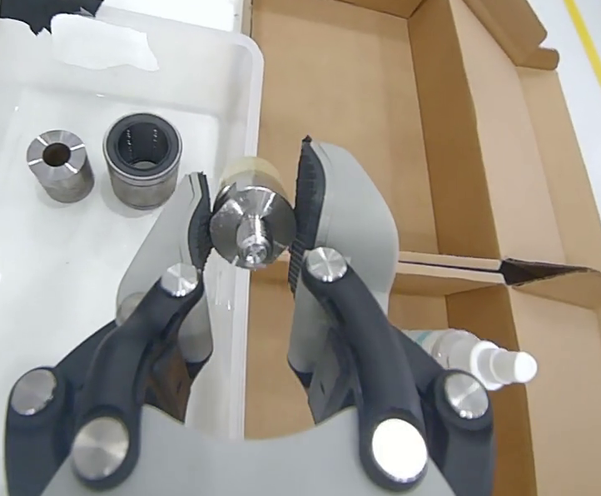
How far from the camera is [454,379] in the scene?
0.263 feet

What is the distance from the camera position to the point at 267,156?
0.359 meters

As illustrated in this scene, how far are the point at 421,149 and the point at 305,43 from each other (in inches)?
6.65

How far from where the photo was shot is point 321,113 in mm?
388

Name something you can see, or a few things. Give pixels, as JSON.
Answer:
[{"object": "dark ring bearing", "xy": [138, 158]}, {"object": "small white spray bottle", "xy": [481, 364]}]

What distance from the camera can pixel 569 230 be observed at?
0.494m

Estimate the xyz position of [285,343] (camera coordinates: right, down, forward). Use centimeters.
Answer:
(-1.4, 7.4, 33.2)

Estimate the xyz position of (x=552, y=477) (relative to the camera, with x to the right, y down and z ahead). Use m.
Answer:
(0.182, 0.166, 0.318)

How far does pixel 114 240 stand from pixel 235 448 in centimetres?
27.8

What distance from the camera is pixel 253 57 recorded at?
0.267 m

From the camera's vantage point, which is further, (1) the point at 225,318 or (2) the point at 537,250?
(2) the point at 537,250

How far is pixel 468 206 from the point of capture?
14.43 inches

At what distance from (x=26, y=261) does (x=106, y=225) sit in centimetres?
6.1

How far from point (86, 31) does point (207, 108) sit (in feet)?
0.391

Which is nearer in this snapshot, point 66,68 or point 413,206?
point 66,68

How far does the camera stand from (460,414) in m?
0.076

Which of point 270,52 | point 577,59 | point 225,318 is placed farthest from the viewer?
point 577,59

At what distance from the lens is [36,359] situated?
274mm
